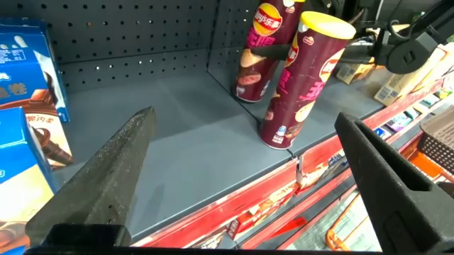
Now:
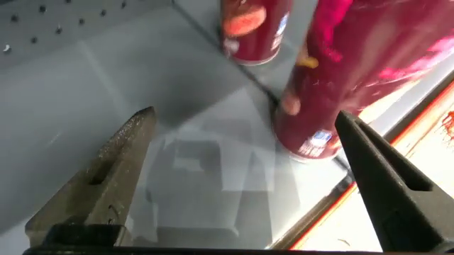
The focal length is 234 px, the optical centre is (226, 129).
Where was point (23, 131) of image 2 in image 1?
[129, 112]
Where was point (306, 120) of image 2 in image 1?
[275, 122]
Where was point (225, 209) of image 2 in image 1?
[233, 160]
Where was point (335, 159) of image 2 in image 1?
[288, 149]
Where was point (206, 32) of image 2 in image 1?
[224, 87]
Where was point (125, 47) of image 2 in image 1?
[181, 85]
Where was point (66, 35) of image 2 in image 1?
[152, 73]
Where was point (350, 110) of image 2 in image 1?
[291, 112]
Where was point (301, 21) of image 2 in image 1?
hidden
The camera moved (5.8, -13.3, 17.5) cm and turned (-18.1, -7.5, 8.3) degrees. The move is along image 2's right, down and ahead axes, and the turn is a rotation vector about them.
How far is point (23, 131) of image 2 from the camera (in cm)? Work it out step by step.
Match in image 1: (129, 112)
Lens distortion: small
With the camera's turn undone = (129, 112) rotated by (18.1, 7.5, -8.3) degrees = (151, 49)
Parallax in x = 151 − 23 = 128 px
Pixels from centre = 151 − 226 = -75 px
Depth = (focal length × move right − pixels from centre × move ahead) ÷ parallax = (234 × 5.8 − (-75) × 17.5) ÷ 128 = (1357.2 − (-1312.5)) ÷ 128 = 2669.7 ÷ 128 = 20.9 cm
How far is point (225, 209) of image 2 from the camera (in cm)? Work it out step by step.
Match in image 1: (233, 160)
Lens distortion: small
With the camera's turn undone = (233, 160) rotated by (18.1, 7.5, -8.3) degrees = (263, 82)
Parallax in y = 82 − 209 = -127 px
Pixels from centre = 82 − 129 = -47 px
Depth = (focal length × move down − pixels from centre × move ahead) ÷ parallax = (234 × (-13.3) − (-47) × 17.5) ÷ (-127) = (-3112.2 − (-822.5)) ÷ (-127) = -2289.7 ÷ (-127) = 18.0 cm
